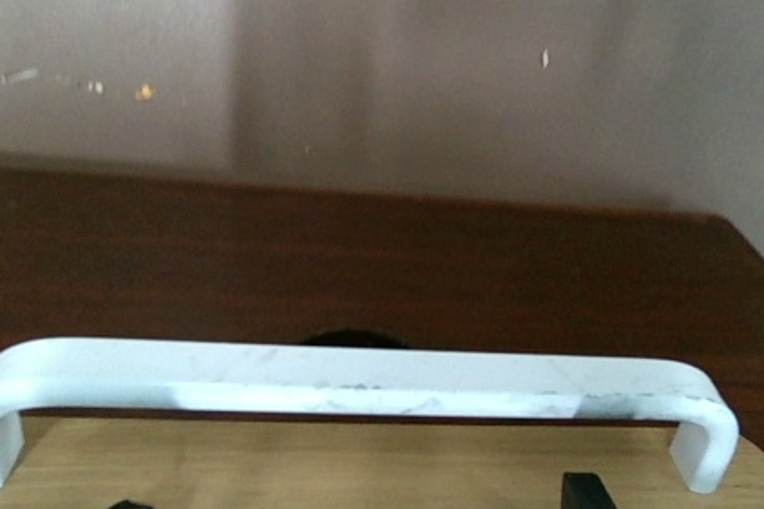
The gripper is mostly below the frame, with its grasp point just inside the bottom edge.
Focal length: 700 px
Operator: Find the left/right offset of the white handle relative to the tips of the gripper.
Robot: Left 59 mm.
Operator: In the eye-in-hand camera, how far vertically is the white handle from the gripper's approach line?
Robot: Up 36 mm.
